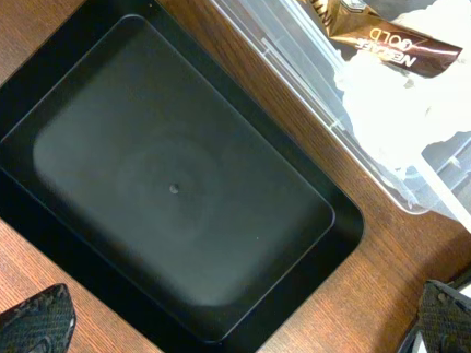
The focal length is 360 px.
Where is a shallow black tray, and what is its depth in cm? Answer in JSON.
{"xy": [120, 152], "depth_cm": 29.1}
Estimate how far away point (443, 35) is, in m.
0.30
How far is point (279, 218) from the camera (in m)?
0.31
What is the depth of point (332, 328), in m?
0.33
